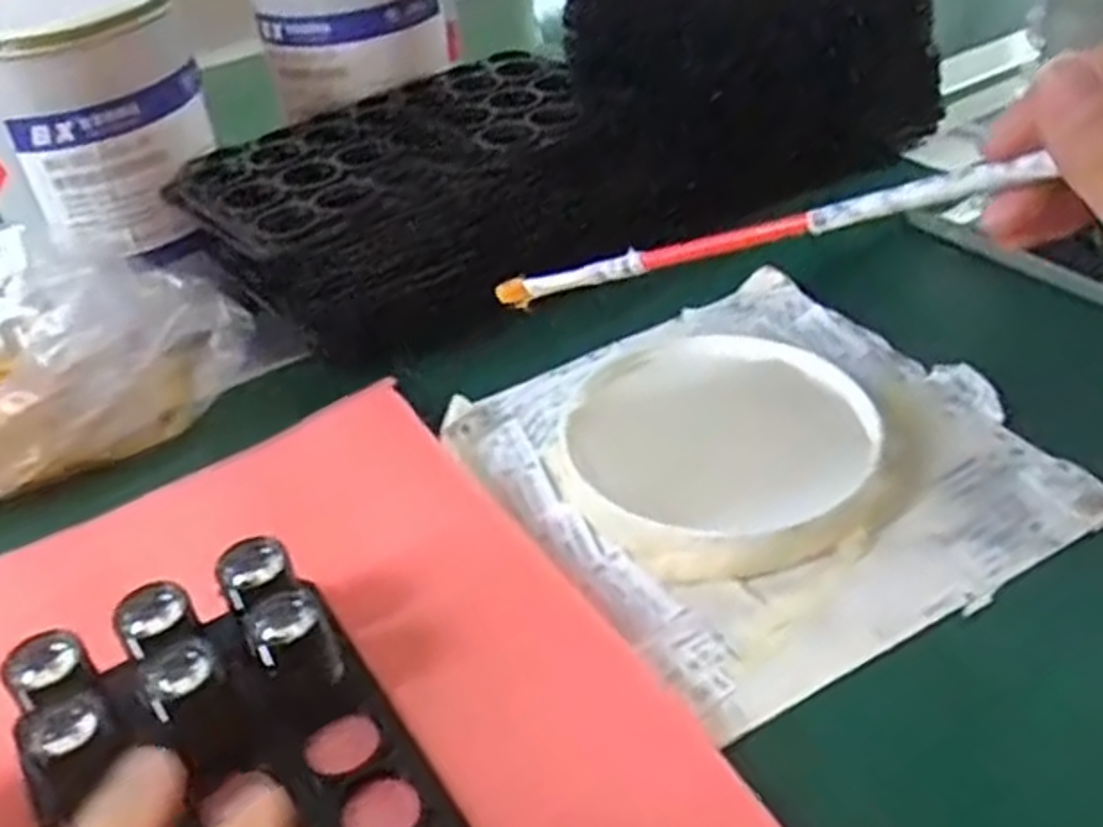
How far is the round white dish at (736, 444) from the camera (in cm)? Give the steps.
Edge pixels: (547, 458), (884, 458)
Physical size ≈ 13.0 cm
Size in pixels = 884 - 547 = 337 px
Focal length ≈ 1030 px
Depth = focal length * physical size / size in pixels = 1030 * 13.0 / 337 = 39.7 cm
